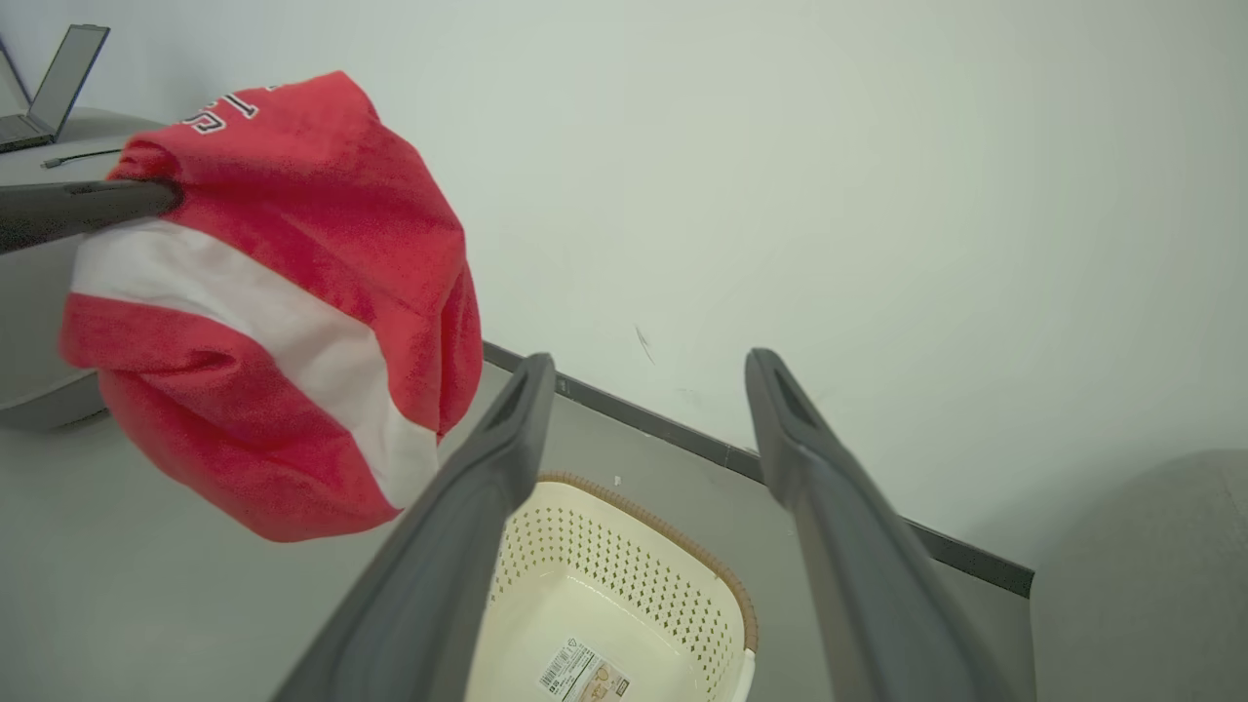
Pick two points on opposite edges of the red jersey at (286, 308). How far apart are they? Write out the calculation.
Physical size: about 13.9 cm
Edges: (128, 437), (438, 186)
Apparent size = sqrt((438 - 128)^2 + (437 - 186)^2) = 399 px
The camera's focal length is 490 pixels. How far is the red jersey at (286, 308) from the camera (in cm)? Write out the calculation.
Depth = focal length * physical size / apparent size = 490 * 13.9 / 399 = 17.1 cm
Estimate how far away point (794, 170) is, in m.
0.480
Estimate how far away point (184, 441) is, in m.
0.161
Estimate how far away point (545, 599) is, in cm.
55.1
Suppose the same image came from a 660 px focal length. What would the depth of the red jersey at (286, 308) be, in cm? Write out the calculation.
Depth = focal length * physical size / apparent size = 660 * 13.9 / 399 = 23.0 cm
